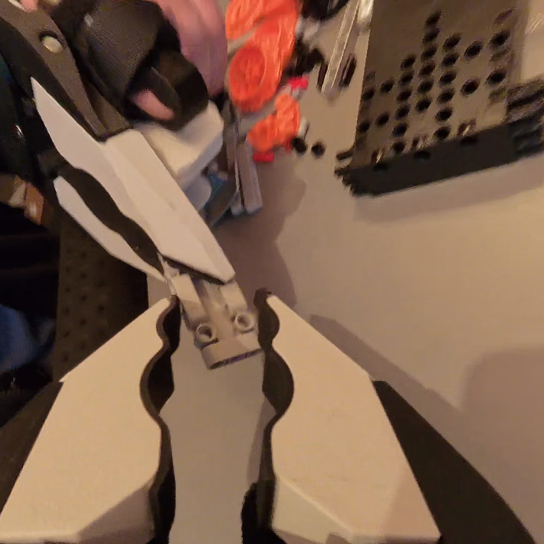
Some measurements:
the spot at pixel (210, 170) camera depth: 27.3 centimetres.
camera proximity the spot at pixel (468, 197) vs the spot at pixel (351, 486): The spot at pixel (351, 486).
the spot at pixel (271, 501) camera depth: 7.2 centimetres.
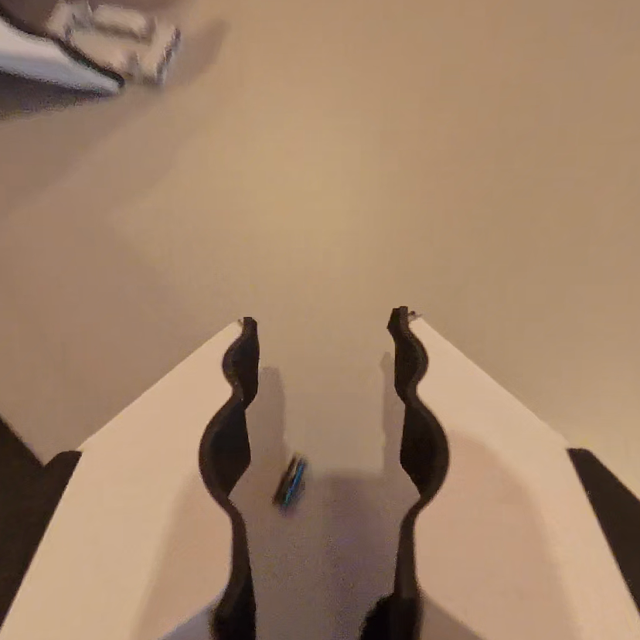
the spot at pixel (180, 600) camera depth: 6.8 centimetres.
camera proximity the spot at pixel (263, 49) vs the spot at pixel (206, 526): The spot at pixel (206, 526).
the spot at pixel (402, 11) camera depth: 23.6 centimetres.
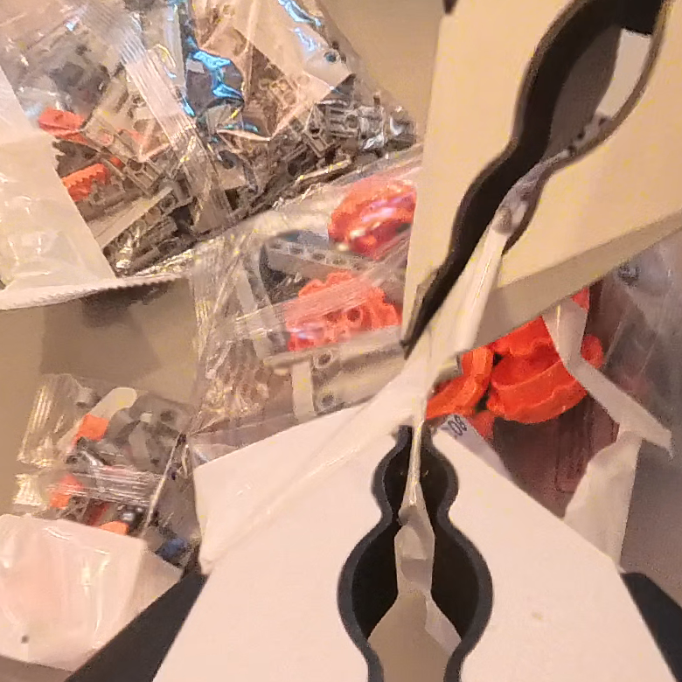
the spot at pixel (210, 435) camera depth: 25.4 centimetres.
camera proximity the spot at pixel (156, 95) vs the spot at pixel (513, 601): The spot at pixel (513, 601).
the spot at pixel (651, 55) camera depth: 12.6 centimetres.
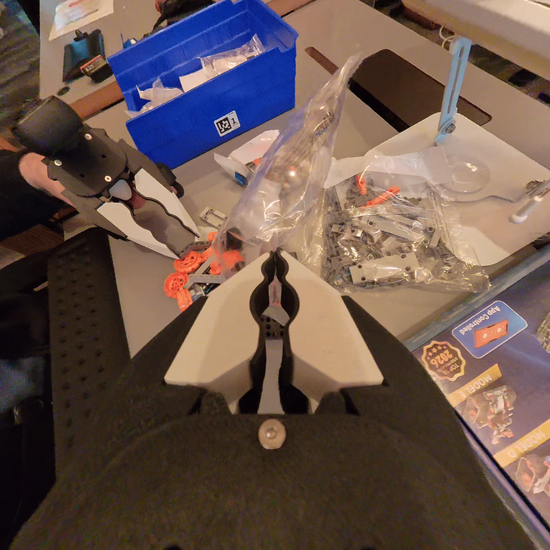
the spot at pixel (214, 214) camera depth: 36.5 centimetres.
camera proximity the spot at pixel (524, 71) vs the spot at pixel (505, 181): The spot at pixel (505, 181).
the spot at pixel (356, 337) camera depth: 7.7 centimetres.
